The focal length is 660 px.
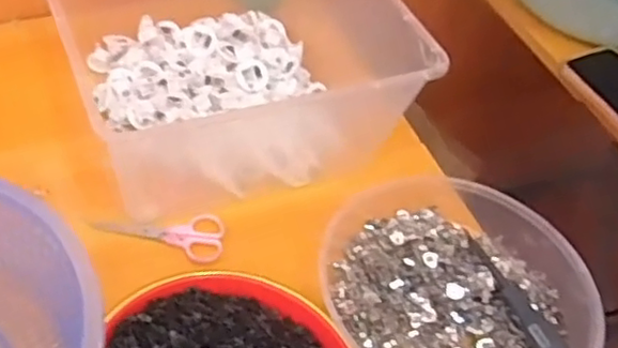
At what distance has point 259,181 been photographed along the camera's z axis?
2.091 ft

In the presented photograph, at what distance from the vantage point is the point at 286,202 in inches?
25.26

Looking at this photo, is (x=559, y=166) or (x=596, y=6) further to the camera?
(x=559, y=166)

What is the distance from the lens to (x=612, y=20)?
853 millimetres

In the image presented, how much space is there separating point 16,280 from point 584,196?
952 mm

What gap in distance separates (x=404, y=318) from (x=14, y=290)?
12.80 inches

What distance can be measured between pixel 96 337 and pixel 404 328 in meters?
0.271

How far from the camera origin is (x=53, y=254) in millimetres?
464

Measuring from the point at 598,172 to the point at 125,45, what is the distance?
773mm

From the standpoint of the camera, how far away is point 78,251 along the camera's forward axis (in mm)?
441

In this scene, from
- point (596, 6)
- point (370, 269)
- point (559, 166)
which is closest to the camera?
point (370, 269)

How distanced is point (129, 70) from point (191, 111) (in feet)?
0.314

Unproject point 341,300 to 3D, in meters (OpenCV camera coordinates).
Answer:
(0.026, 0.108, 0.566)

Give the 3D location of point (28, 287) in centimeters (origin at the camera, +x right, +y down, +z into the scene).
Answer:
(-22.1, 8.8, 48.9)

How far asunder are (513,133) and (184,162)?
2.482ft

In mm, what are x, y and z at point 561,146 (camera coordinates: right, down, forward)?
(393, -36, 1166)

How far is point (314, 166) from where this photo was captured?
65.3 cm

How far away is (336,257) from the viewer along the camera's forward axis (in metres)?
0.600

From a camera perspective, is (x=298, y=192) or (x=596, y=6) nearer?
(x=298, y=192)

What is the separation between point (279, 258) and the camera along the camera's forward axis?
0.620 metres

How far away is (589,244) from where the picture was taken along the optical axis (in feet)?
3.953

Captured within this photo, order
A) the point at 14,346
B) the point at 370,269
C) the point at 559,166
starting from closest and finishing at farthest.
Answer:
the point at 14,346 → the point at 370,269 → the point at 559,166
